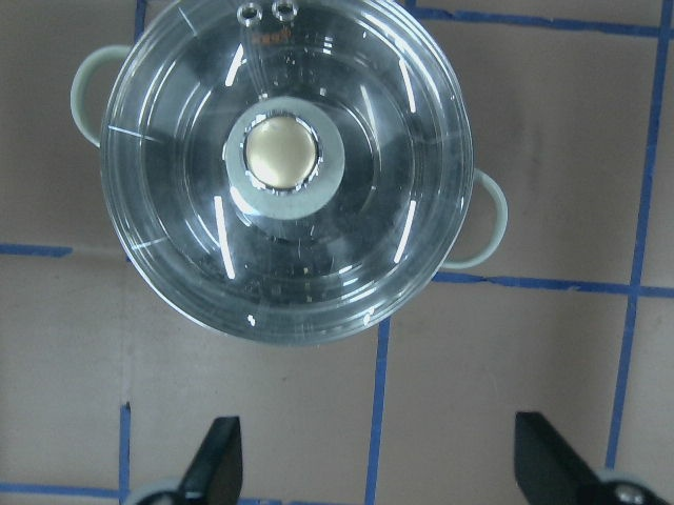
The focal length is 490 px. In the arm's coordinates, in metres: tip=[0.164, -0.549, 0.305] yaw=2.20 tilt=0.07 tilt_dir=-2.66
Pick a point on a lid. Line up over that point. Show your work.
Lid: at (286, 152)
Where the gripper would land: (355, 327)
Offset right in the picture ≈ -0.038 m
Offset up in the picture ≈ 0.108 m
Picture right, in the arm's axes = (cos(yaw), sin(yaw)) = (cos(2.20), sin(2.20)) = (-0.589, 0.808)
Picture up, in the arm's axes = (-sin(yaw), cos(yaw)) = (-0.808, -0.589)
Move = offset right * picture right + offset up * picture up = -0.038 * (-0.589, 0.808) + 0.108 * (-0.808, -0.589) = (-0.065, -0.094) m
New position = tip + move = (0.164, -0.549) + (-0.065, -0.094) = (0.099, -0.643) m
Distance to move = sqrt((-0.065)^2 + (-0.094)^2) = 0.114 m
Lined up before moving (within 0.02 m)? 0.114 >= 0.02, so no
